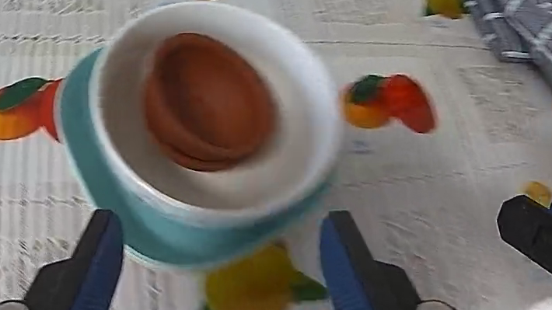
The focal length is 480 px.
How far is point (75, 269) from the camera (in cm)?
9.1
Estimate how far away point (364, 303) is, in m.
0.081
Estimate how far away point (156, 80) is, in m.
0.224
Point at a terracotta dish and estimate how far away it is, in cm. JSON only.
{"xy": [210, 109], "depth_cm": 25.1}
